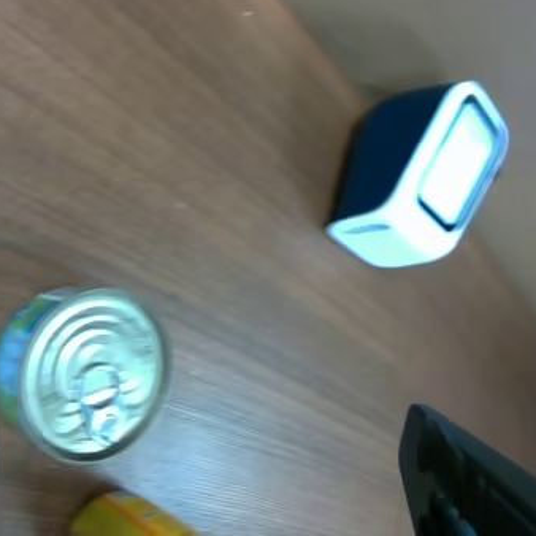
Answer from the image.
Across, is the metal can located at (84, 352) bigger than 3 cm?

Yes

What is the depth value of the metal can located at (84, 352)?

Roughly 0.22 m

